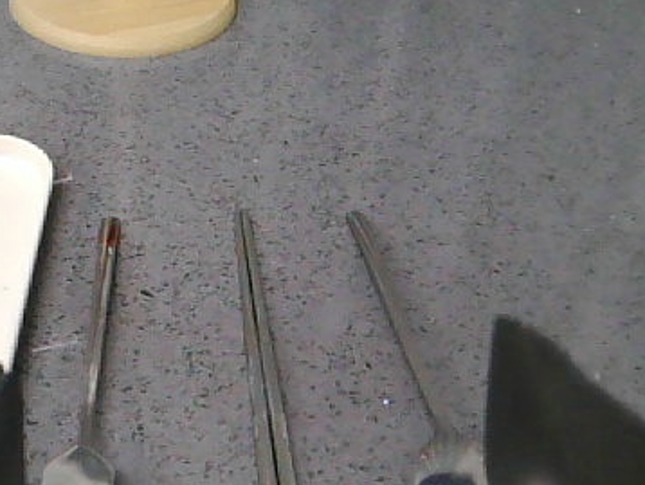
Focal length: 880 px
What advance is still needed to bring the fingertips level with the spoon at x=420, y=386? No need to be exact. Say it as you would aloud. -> two hundred three millimetres
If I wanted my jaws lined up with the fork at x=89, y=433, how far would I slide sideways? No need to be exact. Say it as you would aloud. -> left: sixty-one millimetres
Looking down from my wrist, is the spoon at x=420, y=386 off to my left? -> no
